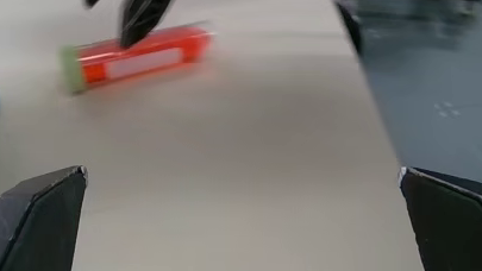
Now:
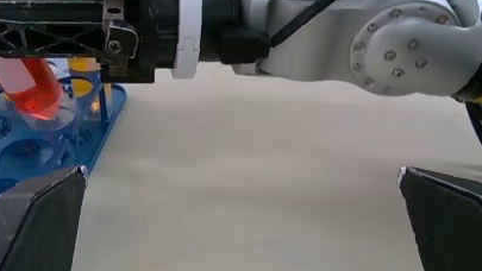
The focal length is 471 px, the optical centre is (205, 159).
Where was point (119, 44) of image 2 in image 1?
moved
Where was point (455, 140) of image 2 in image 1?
[320, 74]
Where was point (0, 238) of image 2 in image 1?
on the gripper
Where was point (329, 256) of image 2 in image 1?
[215, 218]
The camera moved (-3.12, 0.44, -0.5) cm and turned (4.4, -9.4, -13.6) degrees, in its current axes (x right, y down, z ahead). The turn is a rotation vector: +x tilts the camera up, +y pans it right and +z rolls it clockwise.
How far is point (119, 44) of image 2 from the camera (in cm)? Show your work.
Match in image 1: it moved, so can't triangulate
Estimated depth ≈ 21.3 cm
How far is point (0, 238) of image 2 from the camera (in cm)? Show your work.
Match in image 1: it moves with the camera, so can't triangulate
Estimated depth ≈ 6.8 cm
